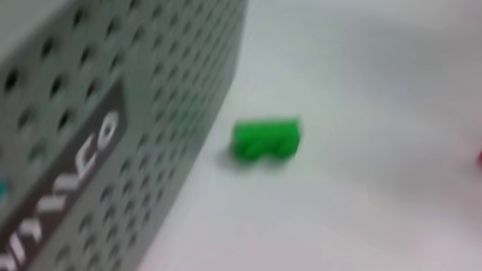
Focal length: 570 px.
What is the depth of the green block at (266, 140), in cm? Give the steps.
True size ≈ 3.1 cm
Edges: (232, 142), (300, 139)
Size in the image = sqrt((300 - 232)^2 + (142 - 139)^2) = 68 px
Depth = focal length * true size / size in the image = 570 * 3.1 / 68 = 26.0 cm
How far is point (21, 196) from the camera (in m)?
0.12
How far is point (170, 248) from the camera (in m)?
0.24
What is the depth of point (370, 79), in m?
0.31
